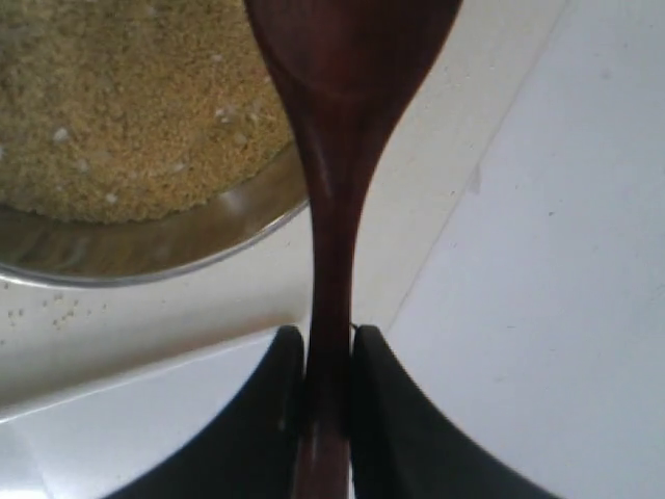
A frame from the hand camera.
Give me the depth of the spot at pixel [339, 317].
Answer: Maybe 9.9 centimetres.
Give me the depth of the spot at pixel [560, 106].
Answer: Maybe 34.6 centimetres.
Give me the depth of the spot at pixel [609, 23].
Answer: Maybe 31.6 centimetres.
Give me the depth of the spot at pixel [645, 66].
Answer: Maybe 30.5 centimetres.
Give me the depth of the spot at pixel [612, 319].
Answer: Maybe 34.5 centimetres.
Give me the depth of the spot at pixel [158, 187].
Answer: Maybe 15.8 centimetres.
